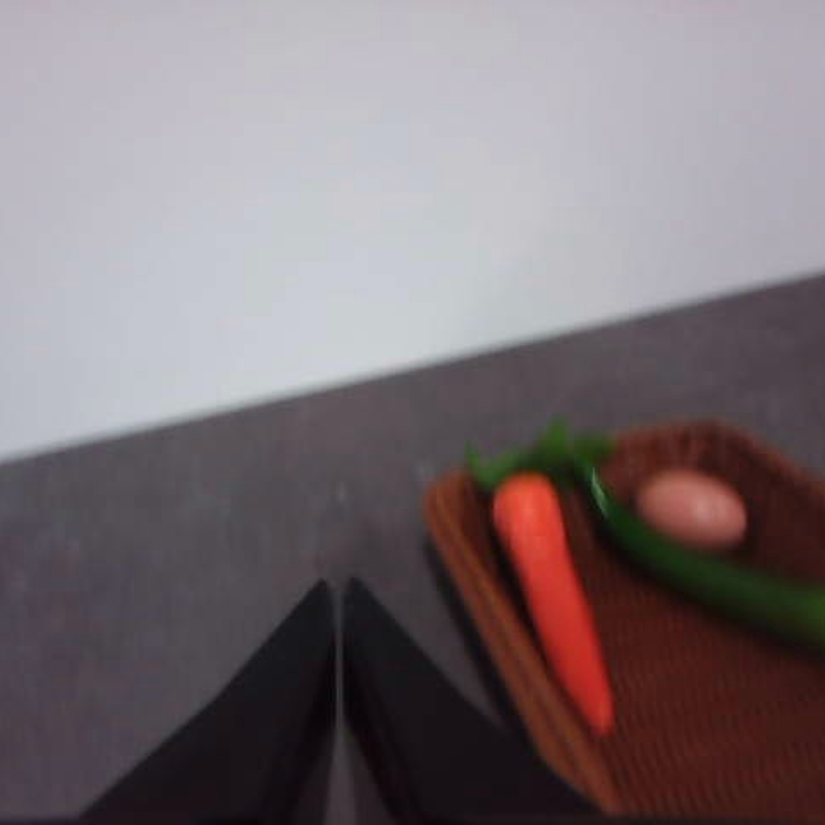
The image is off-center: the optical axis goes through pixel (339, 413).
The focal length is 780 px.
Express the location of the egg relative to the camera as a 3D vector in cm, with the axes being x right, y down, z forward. [19.3, 5.3, 42.9]
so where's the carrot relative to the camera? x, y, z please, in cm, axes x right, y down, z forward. [10.6, 8.9, 38.5]
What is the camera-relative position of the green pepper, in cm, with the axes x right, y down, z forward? [19.0, 8.1, 38.9]
